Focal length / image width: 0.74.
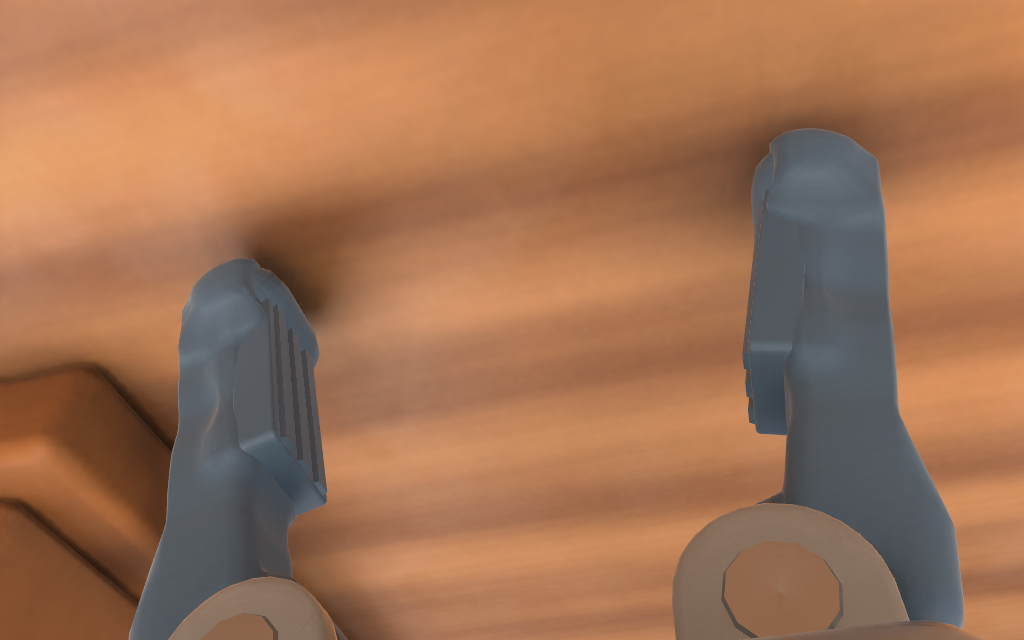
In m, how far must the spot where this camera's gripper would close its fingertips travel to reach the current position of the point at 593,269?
0.01

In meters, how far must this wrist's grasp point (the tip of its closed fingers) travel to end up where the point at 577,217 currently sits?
0.01

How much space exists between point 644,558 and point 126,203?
0.14 metres

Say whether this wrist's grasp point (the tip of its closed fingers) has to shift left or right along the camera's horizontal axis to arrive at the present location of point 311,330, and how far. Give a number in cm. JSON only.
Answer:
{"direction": "left", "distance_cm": 3.4}

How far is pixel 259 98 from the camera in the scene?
0.11 meters

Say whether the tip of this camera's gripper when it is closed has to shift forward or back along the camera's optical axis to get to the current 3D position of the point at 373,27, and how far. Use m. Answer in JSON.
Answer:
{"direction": "back", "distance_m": 0.020}

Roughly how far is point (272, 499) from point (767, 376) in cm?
6.3

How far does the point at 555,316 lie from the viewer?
13.7 centimetres

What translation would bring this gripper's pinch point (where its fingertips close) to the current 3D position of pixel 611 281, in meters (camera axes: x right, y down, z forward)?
(0.017, 0.004, 0.009)

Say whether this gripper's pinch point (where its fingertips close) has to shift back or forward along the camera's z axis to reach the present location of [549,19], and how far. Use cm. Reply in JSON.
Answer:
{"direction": "back", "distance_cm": 2.1}

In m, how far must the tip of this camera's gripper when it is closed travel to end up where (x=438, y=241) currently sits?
0.01

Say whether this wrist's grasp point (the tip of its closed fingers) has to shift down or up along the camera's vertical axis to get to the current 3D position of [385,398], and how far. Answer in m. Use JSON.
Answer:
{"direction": "down", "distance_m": 0.027}

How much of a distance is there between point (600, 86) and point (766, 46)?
2.3cm

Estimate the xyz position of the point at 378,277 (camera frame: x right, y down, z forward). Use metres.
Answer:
(-0.023, -0.007, 0.131)

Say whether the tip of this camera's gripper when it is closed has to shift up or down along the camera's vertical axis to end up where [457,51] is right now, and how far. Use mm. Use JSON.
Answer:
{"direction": "up", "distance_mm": 26}

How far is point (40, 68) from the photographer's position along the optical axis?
10.6 centimetres

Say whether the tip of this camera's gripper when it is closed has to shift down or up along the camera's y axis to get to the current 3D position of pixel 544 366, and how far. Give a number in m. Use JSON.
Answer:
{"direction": "down", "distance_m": 0.020}

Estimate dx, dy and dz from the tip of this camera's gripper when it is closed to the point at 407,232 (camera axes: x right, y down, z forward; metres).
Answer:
(-0.018, -0.003, 0.002)

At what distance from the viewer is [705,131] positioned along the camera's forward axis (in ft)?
0.37

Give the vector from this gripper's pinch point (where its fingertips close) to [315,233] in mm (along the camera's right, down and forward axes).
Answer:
(-33, -3, 2)
